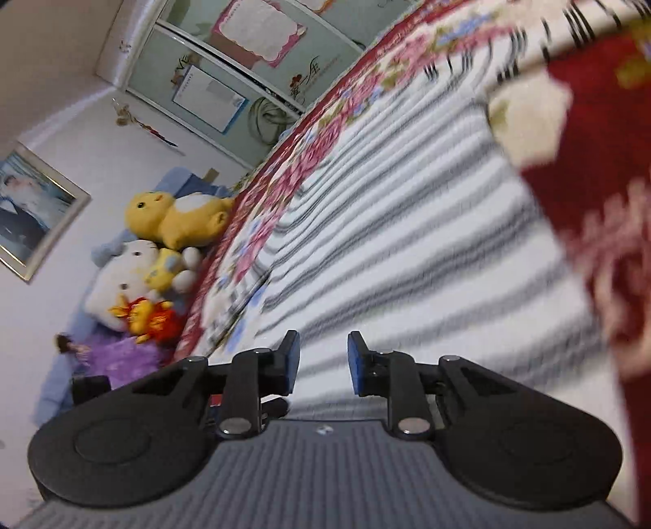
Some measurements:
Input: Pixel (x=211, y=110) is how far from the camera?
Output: Pixel (x=211, y=110) sits about 2285 mm away.
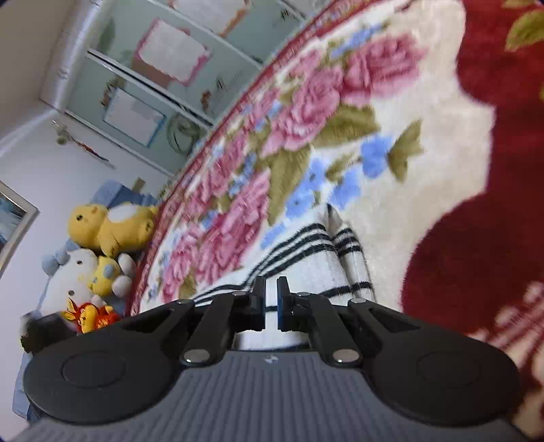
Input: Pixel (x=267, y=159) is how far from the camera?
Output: Pixel (x=267, y=159) sits about 465 mm away.
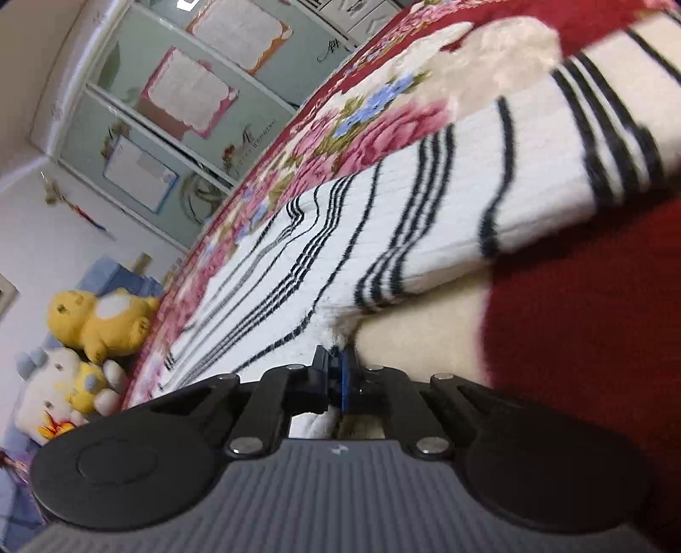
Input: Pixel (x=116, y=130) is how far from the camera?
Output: Pixel (x=116, y=130) sits about 1773 mm away.
